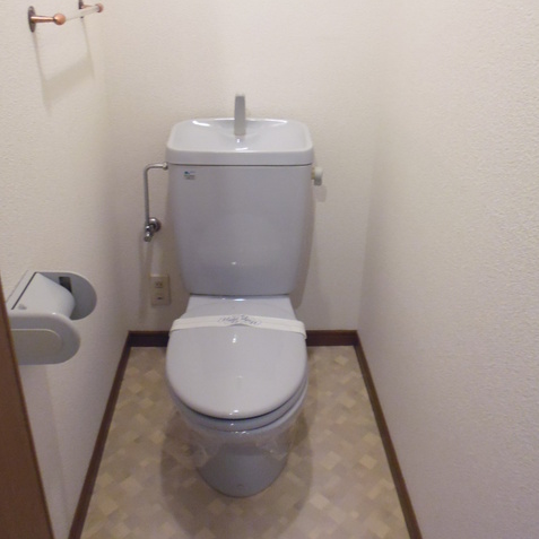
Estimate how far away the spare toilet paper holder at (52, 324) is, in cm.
102.7
